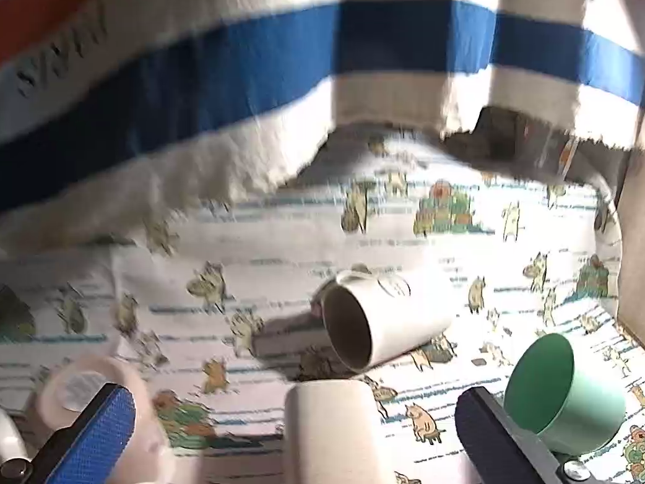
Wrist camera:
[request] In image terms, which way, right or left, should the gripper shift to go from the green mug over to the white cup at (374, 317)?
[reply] Left.
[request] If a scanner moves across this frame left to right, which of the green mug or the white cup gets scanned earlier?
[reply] The white cup.
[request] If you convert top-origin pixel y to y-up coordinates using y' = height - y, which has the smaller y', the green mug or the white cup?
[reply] The green mug.
